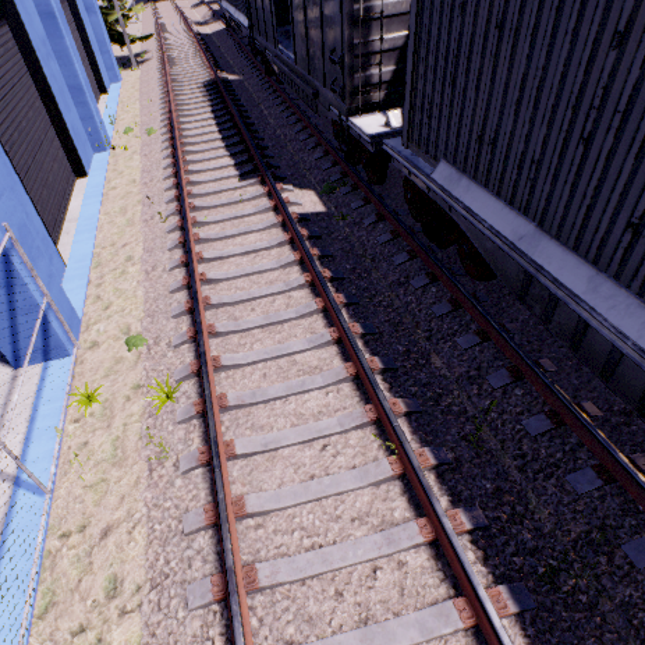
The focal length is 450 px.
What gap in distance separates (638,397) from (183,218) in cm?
833

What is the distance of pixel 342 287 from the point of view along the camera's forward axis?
25.3 ft

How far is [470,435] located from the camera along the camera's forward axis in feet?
16.9

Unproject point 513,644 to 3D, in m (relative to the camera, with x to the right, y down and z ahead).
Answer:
(1.50, 2.56, 3.48)

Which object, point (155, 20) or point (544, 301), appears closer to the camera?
point (544, 301)

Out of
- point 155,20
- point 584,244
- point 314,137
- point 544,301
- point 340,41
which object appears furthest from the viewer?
point 155,20

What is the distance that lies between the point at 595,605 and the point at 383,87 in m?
9.15

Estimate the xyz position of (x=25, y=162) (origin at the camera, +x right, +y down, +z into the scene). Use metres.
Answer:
(-6.28, -3.35, 9.16)

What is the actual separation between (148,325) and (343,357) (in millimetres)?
3425

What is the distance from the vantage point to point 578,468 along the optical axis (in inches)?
195

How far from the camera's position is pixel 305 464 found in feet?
16.8

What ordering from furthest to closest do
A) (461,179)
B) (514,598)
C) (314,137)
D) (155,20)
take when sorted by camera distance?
(155,20) → (314,137) → (461,179) → (514,598)

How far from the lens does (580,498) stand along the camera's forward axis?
4.72 metres

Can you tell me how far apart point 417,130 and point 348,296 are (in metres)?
2.89

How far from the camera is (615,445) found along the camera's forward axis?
16.8ft

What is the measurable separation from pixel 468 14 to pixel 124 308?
21.8 ft

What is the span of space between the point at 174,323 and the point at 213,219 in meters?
3.43

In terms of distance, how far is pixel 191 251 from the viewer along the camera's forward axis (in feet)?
27.5

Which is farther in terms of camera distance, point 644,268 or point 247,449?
point 247,449

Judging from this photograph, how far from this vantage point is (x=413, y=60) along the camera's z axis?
7238 mm

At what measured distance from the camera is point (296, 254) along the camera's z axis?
27.3 feet

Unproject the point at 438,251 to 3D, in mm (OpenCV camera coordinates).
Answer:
(2011, -1224, 8275)

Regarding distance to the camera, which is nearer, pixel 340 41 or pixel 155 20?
pixel 340 41
